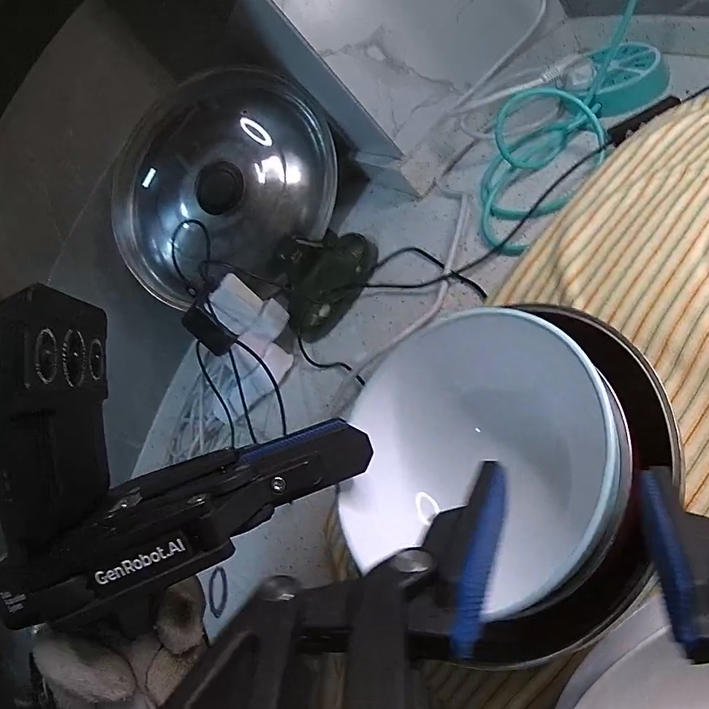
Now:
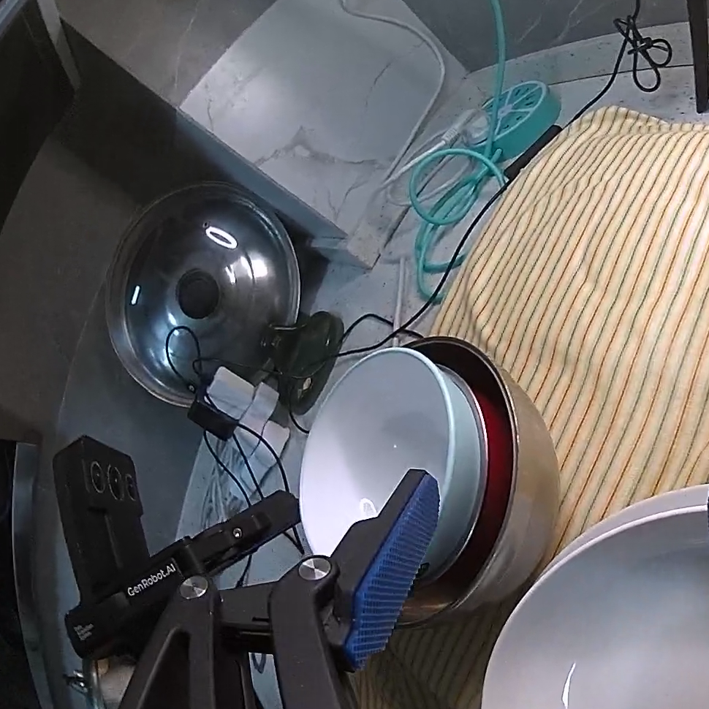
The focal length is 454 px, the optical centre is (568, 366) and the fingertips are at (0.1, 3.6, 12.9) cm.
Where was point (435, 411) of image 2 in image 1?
[564, 397]
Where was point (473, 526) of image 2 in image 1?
[605, 550]
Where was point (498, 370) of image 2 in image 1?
[644, 362]
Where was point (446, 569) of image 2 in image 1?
[562, 597]
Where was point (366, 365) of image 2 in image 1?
[467, 323]
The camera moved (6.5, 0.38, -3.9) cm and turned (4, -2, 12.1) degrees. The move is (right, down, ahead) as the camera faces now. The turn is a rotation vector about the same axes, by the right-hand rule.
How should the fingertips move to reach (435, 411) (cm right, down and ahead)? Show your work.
Same point in image 1: (564, 397)
Lens distortion: small
Without the rotation = (564, 397) rotated by (-4, 2, -12.1) degrees = (590, 427)
Disparity in x = 590 - 435 = 155 px
Pixels from centre = 590 - 568 = 22 px
Depth = (focal length * move right - pixels from centre * move ahead) / disparity = (454 * 6.5 - 22 * (-3.9)) / 155 = (2951 - (-85.8)) / 155 = 3036.8 / 155 = 19.6 cm
Right of the camera: about -5.9 cm
Down from the camera: about 2.0 cm
Offset = (right, down, depth) - fingertips = (-5.9, 2.0, 19.6) - (0.1, 3.6, 12.9) = (-6.0, -1.6, 6.7) cm
Between the fingers? no
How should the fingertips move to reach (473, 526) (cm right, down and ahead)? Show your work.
Same point in image 1: (605, 550)
Lens distortion: small
Without the rotation = (605, 550) rotated by (-4, 2, -12.1) degrees = (665, 575)
Disparity in x = 665 - 473 = 192 px
Pixels from centre = 665 - 568 = 97 px
Depth = (focal length * move right - pixels from centre * move ahead) / disparity = (454 * 6.5 - 97 * (-3.9)) / 192 = (2951 - (-378.3)) / 192 = 3329.3 / 192 = 17.3 cm
Right of the camera: about -3.9 cm
Down from the camera: about 6.5 cm
Offset = (right, down, depth) - fingertips = (-3.9, 6.5, 17.3) - (0.1, 3.6, 12.9) = (-4.0, 2.9, 4.4) cm
Between the fingers? no
